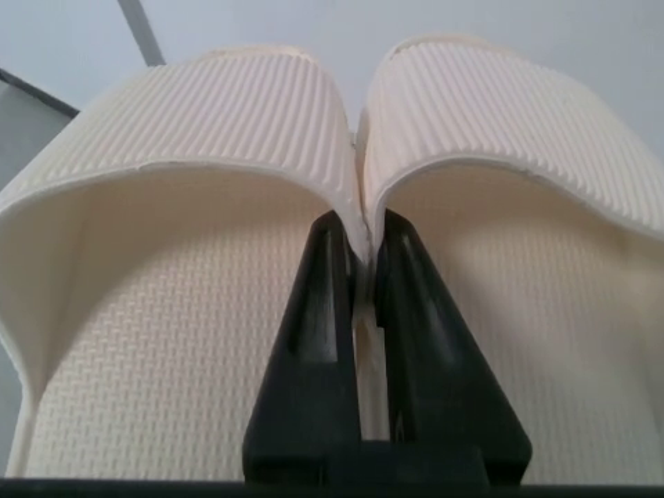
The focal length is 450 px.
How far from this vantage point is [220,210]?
8.54 inches

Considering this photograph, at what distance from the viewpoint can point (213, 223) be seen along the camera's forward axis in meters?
0.217

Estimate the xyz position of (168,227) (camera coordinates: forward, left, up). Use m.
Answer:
(0.212, 0.077, 0.010)

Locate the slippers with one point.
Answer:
(195, 180)

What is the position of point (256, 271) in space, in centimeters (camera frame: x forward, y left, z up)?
(21.1, 3.6, -1.1)

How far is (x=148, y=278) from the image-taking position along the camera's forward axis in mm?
205

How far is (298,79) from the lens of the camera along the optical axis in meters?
0.175

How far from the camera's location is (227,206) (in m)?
0.217

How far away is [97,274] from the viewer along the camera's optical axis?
0.669 ft

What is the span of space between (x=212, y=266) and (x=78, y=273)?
0.194 ft

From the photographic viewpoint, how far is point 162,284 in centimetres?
20.5

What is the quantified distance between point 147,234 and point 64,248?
0.034 metres

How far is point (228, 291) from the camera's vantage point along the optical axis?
8.08 inches
